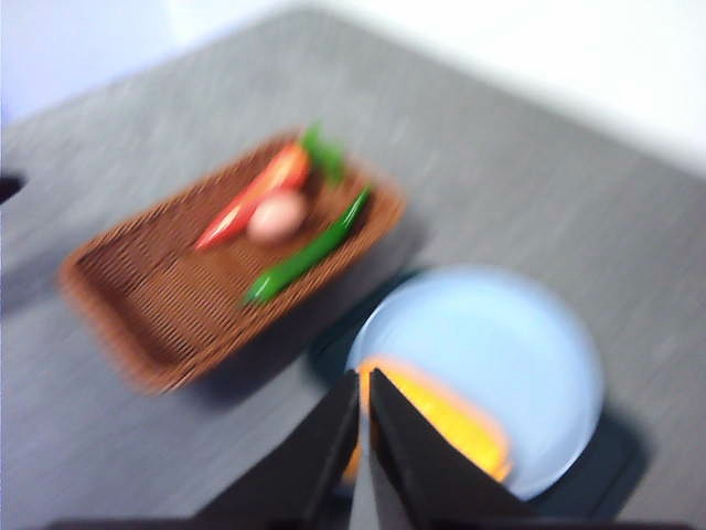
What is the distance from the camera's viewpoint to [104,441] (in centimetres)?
40.9

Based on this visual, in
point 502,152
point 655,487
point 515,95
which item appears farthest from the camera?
point 515,95

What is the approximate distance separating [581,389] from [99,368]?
0.42 m

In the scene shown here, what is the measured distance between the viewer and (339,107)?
728 millimetres

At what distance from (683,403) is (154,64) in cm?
86.1

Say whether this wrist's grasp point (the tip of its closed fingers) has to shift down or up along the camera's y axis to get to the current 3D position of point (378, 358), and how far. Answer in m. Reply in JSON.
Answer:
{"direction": "down", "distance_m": 0.053}

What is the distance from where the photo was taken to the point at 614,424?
40.3 centimetres

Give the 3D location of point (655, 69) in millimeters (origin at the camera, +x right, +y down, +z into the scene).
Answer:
(347, -230, 589)

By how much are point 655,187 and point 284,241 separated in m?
0.44

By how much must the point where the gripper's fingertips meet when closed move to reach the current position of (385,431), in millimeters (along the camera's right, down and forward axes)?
(3, 0, -35)

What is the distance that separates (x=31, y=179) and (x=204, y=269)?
31.1 centimetres

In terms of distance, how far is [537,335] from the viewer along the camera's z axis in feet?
1.47

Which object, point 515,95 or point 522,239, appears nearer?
point 522,239

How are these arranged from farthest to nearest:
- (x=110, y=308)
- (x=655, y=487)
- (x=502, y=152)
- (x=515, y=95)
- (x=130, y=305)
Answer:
(x=515, y=95)
(x=502, y=152)
(x=130, y=305)
(x=110, y=308)
(x=655, y=487)

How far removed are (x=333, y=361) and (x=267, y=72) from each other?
54.3cm

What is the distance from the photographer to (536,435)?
39.6cm

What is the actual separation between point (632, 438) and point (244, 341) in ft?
1.04

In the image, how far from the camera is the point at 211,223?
0.52 m

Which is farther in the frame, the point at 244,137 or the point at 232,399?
the point at 244,137

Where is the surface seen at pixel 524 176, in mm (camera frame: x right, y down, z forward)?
(201, -108, 617)

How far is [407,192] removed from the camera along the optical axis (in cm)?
60.5

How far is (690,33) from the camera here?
542 mm

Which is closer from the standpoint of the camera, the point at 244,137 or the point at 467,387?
the point at 467,387

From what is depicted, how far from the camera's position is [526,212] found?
576 mm

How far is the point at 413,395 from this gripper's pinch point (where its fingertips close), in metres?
0.27

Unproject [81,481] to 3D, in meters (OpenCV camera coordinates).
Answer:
(-0.218, 0.170, 0.387)

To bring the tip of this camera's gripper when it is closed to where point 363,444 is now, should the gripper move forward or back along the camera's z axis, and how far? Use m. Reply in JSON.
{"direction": "forward", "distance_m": 0.280}
